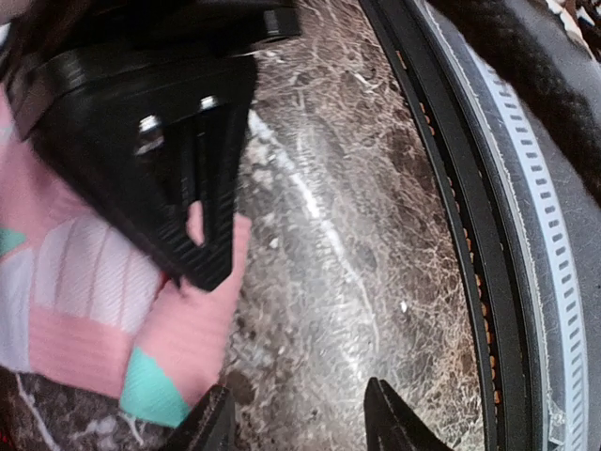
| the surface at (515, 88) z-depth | 0.215 m |
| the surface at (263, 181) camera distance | 0.150 m |
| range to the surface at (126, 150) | 0.066 m |
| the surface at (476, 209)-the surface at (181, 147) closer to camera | the surface at (181, 147) |
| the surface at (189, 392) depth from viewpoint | 0.097 m |
